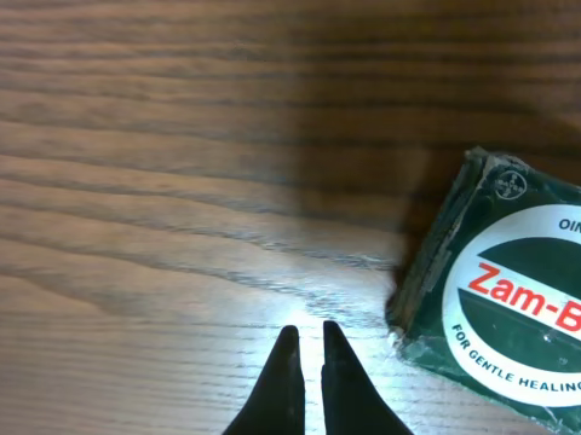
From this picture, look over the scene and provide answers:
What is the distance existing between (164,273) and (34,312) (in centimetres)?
6.1

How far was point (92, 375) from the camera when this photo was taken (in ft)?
0.525

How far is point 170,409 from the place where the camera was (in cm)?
15.6

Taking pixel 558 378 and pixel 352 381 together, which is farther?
pixel 558 378

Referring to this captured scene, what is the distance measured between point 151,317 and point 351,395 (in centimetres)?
10.8

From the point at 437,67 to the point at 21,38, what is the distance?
143 mm

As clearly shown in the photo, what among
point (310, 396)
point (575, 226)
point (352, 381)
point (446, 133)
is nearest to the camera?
point (352, 381)

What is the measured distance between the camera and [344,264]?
0.435 ft

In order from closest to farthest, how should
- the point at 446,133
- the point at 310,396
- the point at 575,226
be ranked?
the point at 575,226 < the point at 446,133 < the point at 310,396

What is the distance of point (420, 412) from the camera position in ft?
0.449

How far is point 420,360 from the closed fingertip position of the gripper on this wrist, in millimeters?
36

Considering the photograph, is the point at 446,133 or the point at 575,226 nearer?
the point at 575,226

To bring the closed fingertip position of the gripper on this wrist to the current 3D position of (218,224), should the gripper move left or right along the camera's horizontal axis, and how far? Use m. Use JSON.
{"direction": "left", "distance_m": 0.028}

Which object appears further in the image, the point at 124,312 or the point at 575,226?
the point at 124,312

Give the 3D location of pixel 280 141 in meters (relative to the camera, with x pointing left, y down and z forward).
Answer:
(0.003, -0.025, 0.130)

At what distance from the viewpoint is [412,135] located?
12.2cm

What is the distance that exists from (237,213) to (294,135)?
0.033 metres

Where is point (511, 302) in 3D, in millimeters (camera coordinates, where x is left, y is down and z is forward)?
(-58, 22, 101)

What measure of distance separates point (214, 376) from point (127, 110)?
102 mm

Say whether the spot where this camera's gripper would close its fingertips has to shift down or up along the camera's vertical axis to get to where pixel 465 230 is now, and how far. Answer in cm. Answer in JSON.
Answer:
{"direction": "up", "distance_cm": 3.1}

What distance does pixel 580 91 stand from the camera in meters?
0.110

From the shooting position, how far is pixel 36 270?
0.512 ft

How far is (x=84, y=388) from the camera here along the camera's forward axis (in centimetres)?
16.2

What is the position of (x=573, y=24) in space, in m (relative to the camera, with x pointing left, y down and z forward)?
(-0.080, -0.055, 0.108)

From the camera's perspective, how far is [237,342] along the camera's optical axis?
0.145 metres

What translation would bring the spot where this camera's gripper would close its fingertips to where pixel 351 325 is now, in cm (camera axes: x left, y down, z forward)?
(-1.9, 0.3, 4.1)
